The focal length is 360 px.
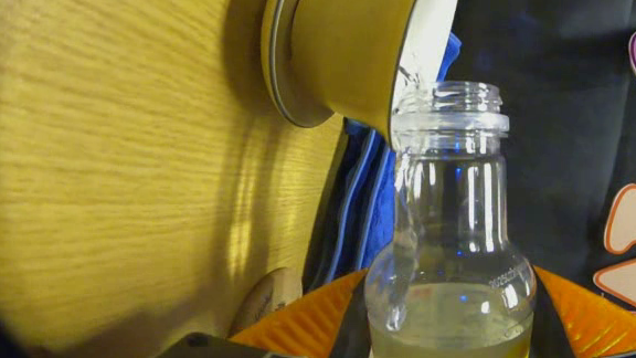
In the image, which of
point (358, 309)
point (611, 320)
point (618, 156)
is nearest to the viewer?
point (611, 320)

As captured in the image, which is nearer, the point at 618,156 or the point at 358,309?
the point at 358,309

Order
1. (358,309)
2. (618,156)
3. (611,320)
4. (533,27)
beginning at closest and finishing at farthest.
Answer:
(611,320), (358,309), (618,156), (533,27)

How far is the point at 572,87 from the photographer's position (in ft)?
1.359

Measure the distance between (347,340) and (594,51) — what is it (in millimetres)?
601

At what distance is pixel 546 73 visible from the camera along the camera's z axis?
0.438 metres

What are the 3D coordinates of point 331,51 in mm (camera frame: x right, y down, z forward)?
(2, -40, 95)

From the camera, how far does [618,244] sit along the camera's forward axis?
0.366 meters

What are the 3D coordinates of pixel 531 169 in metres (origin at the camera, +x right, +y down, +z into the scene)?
(0.305, -0.007, 0.441)

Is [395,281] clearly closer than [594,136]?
Yes

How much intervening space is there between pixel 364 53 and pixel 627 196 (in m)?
0.512

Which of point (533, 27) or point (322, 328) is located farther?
point (533, 27)

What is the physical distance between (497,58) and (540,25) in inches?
4.36

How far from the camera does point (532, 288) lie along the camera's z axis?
9.8cm

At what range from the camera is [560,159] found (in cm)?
42.0

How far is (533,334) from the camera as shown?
3.68 inches

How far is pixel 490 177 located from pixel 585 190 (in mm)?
446

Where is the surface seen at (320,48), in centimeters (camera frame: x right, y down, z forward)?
(-0.1, -4.2, 9.7)

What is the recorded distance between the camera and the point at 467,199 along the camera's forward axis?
9.7cm

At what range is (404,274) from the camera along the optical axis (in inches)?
4.16

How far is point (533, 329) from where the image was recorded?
94 millimetres

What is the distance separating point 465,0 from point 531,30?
142 millimetres

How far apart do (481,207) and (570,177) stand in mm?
440
